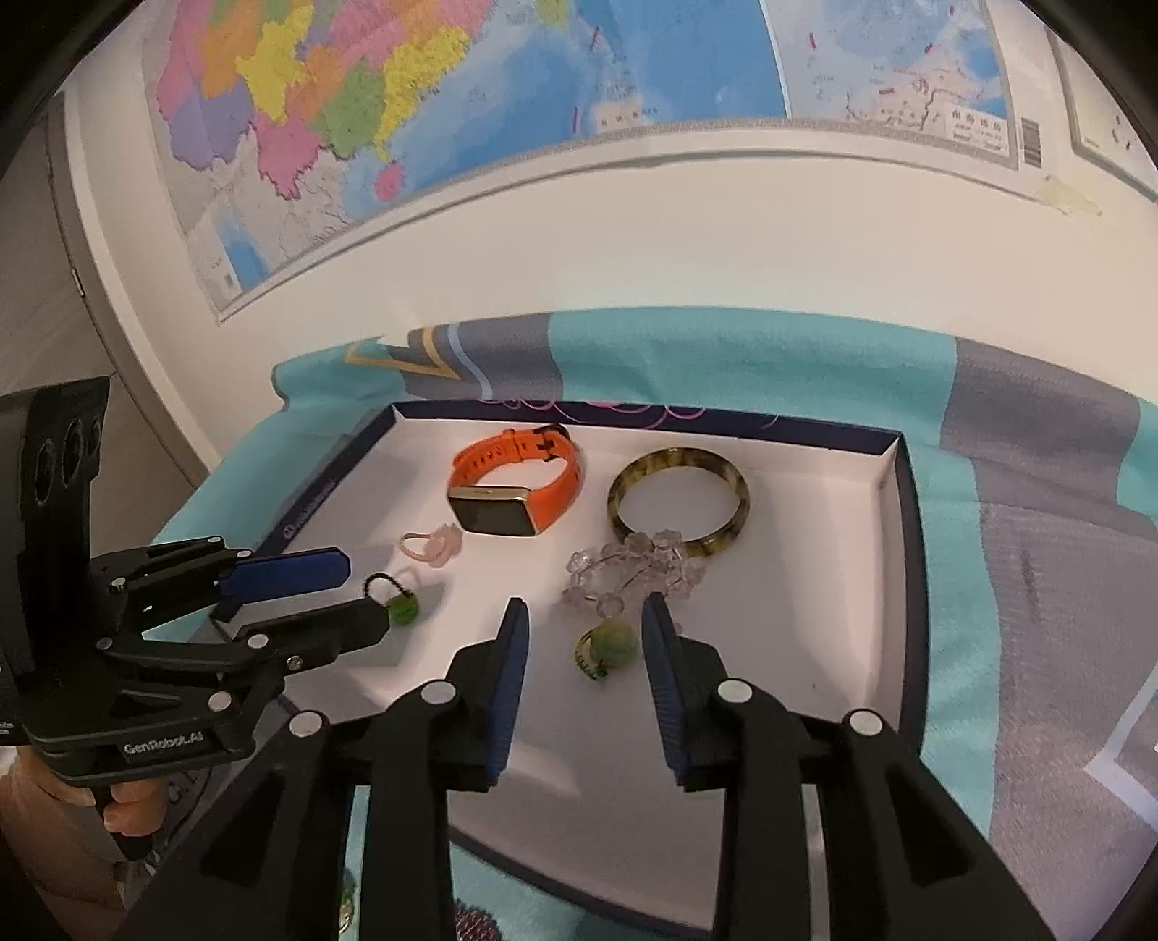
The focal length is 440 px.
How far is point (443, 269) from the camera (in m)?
0.30
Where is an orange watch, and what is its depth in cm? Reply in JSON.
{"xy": [496, 511], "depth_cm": 19.3}
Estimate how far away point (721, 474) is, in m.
0.20
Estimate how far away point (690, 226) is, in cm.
21.0
